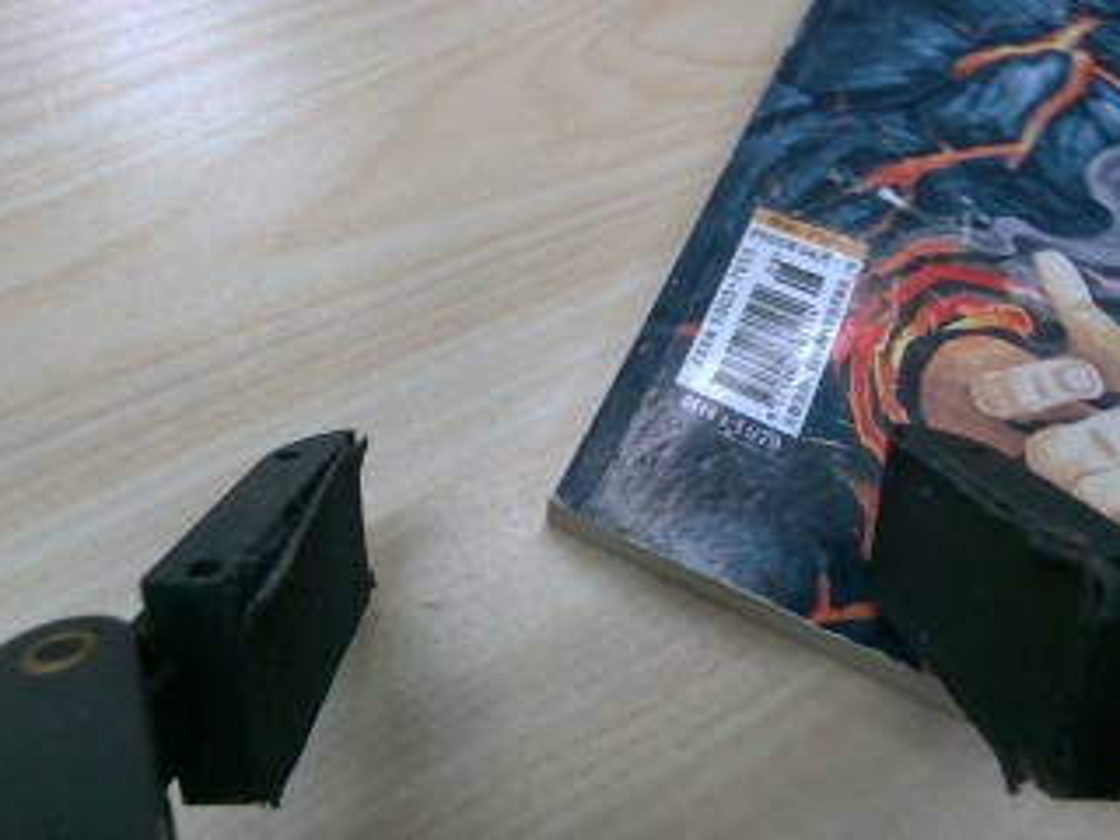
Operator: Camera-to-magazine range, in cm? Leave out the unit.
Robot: 11.5
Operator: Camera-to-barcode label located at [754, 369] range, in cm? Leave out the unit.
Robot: 10.2
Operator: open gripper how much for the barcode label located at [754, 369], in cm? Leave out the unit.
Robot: 1.7
